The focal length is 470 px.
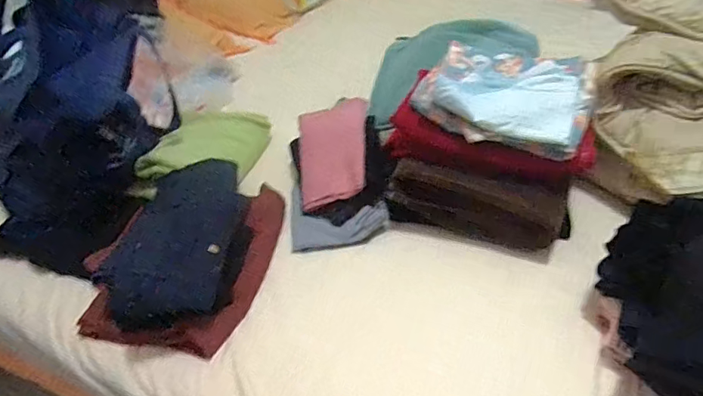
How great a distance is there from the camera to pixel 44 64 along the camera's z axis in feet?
2.329

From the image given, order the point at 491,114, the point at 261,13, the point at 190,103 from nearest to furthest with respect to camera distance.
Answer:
the point at 491,114 < the point at 190,103 < the point at 261,13

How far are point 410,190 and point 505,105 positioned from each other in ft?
0.605

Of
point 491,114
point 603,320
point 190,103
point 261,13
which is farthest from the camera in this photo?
point 261,13

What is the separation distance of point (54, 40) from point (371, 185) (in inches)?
21.86

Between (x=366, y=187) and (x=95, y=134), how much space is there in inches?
16.66

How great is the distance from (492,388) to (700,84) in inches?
19.29

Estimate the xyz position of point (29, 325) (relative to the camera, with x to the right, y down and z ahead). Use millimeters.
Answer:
(-473, 187, 698)

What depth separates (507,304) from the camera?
68.5cm

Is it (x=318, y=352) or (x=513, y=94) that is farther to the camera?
(x=513, y=94)

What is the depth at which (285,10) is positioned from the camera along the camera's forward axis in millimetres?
1624

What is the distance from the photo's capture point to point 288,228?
747 millimetres

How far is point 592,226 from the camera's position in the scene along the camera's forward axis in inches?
26.93

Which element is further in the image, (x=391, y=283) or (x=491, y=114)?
(x=391, y=283)

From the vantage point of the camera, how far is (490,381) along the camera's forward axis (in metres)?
0.540

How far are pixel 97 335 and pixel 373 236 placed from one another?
1.318ft

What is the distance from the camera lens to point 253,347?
1.943 ft

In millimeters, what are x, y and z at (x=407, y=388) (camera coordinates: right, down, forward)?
(63, 214, 532)

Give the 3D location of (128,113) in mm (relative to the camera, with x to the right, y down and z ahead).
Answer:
(-369, -140, 787)

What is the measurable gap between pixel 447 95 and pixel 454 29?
28.5 cm

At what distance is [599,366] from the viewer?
0.533 metres

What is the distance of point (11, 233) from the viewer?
759 mm

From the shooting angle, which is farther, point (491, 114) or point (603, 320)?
point (491, 114)
